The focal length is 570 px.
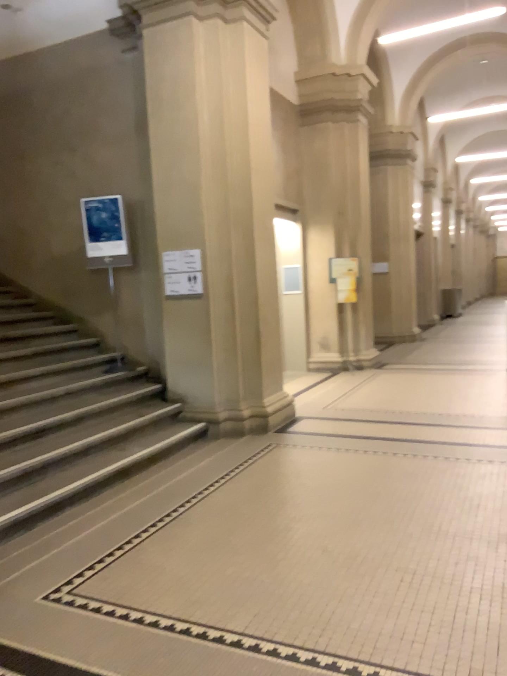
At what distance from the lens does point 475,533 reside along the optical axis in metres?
3.14

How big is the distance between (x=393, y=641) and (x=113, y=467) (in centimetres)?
254

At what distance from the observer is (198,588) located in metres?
2.71

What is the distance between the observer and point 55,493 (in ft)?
12.3

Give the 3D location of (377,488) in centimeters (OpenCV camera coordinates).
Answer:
(83, 103, 386)

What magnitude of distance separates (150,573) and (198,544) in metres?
0.37

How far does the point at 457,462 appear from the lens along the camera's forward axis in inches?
170

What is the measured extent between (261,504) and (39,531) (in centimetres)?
136

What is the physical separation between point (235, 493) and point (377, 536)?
112 centimetres

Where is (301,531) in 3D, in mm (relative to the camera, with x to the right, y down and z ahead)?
(267, 1119, 3273)

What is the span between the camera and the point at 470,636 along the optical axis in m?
2.25

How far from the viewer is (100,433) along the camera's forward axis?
4.64 metres

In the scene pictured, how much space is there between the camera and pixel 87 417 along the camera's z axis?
16.0ft

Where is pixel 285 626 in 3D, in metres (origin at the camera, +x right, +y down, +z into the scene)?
(0.13, 1.21, 2.38)

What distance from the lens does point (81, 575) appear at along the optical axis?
2895 mm

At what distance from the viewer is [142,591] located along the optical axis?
8.90 ft
